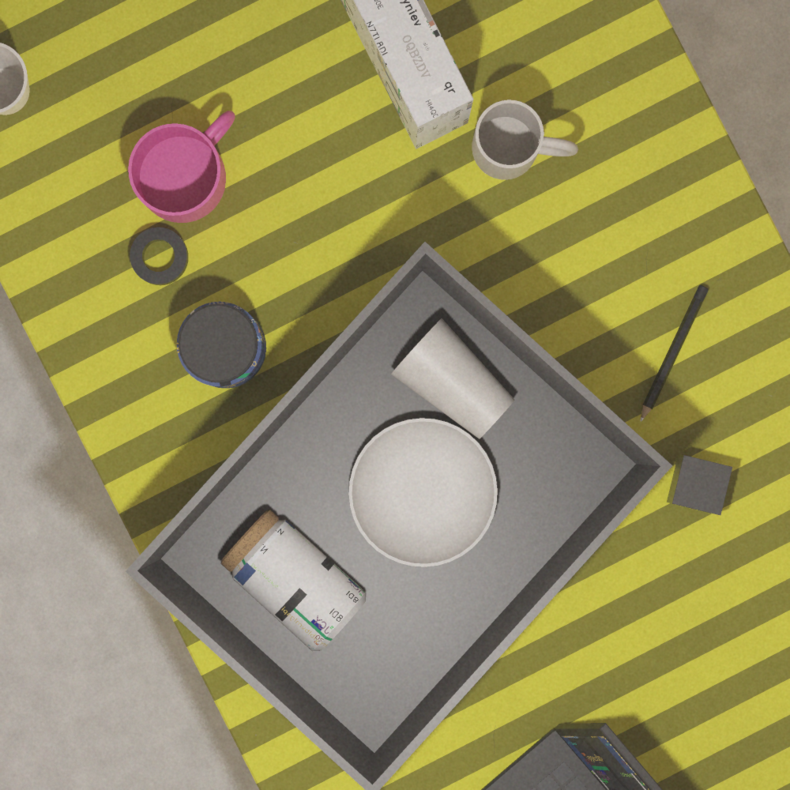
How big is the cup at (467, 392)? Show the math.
Physical size ≈ 10.5 cm
Edges: (416, 346), (496, 419)
Size in pixels = √((496 − 416)² + (419 − 346)²) = 108 px
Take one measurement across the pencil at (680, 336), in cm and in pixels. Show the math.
Physical size ≈ 14.7 cm
Edges: (640, 421), (704, 286)
Size in pixels = √((704 − 640)² + (421 − 286)²) = 149 px
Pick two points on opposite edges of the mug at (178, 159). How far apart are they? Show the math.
Physical size ≈ 9.5 cm
Edges: (170, 220), (184, 125)
Size in pixels = √((184 − 170)² + (220 − 125)²) = 96 px
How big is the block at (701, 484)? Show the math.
Physical size ≈ 5.3 cm
Edges: (672, 477), (726, 491)
Size in pixels = √((726 − 672)² + (491 − 477)²) = 56 px
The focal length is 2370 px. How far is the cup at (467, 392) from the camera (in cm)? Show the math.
Distance from the camera = focal length × physical size / size in pixels = 2370 × 10.5 / 108 = 230.4 cm
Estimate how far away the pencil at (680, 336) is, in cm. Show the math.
Distance from the camera = focal length × physical size / size in pixels = 2370 × 14.7 / 149 = 233.8 cm
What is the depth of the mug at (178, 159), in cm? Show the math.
Distance from the camera = focal length × physical size / size in pixels = 2370 × 9.5 / 96 = 234.5 cm
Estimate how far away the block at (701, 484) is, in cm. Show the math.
Distance from the camera = focal length × physical size / size in pixels = 2370 × 5.3 / 56 = 224.3 cm
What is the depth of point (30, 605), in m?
3.018
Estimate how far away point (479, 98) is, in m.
2.354
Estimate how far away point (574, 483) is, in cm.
234.4
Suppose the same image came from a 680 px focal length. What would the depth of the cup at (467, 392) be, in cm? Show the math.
Distance from the camera = focal length × physical size / size in pixels = 680 × 10.5 / 108 = 66.1 cm
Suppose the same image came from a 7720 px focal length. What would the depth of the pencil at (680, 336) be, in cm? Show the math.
Distance from the camera = focal length × physical size / size in pixels = 7720 × 14.7 / 149 = 761.6 cm
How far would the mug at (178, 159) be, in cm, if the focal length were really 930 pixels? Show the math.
Distance from the camera = focal length × physical size / size in pixels = 930 × 9.5 / 96 = 92.0 cm
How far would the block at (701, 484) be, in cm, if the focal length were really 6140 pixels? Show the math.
Distance from the camera = focal length × physical size / size in pixels = 6140 × 5.3 / 56 = 581.1 cm
